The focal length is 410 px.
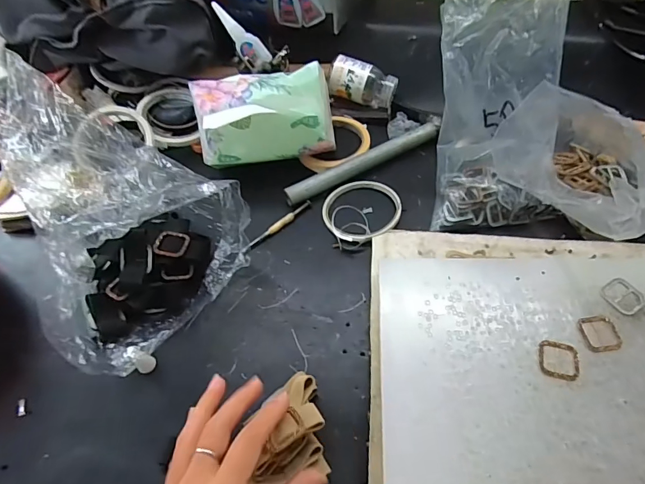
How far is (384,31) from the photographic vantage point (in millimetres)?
557

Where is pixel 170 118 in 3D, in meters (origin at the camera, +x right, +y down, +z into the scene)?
(-0.199, -0.163, 0.557)

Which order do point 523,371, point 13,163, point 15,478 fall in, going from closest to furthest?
point 523,371, point 15,478, point 13,163

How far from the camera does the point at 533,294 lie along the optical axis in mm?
328

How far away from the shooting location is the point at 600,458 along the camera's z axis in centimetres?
25.6

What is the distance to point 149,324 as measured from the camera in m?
0.376

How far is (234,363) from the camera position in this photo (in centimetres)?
36.4

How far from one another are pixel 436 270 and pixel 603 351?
0.448 ft

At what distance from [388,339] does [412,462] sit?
8.5 cm

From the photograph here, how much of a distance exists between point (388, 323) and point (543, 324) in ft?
0.398

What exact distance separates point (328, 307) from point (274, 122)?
0.660 feet

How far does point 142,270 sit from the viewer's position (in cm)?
38.3

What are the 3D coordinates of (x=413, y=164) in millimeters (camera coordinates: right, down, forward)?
(112, -94, 497)

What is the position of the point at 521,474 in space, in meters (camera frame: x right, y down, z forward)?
(0.127, 0.148, 0.254)

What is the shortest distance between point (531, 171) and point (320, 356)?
0.892ft

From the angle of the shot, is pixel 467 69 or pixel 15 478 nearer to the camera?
pixel 15 478

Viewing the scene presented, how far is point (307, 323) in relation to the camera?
1.245 feet

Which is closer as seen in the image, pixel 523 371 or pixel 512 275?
pixel 523 371

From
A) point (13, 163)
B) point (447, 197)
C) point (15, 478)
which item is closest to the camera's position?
point (15, 478)

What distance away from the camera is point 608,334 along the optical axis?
0.300 m

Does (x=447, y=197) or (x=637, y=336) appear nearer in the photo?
(x=637, y=336)

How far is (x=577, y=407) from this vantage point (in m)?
0.274

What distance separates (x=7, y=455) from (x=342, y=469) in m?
0.258
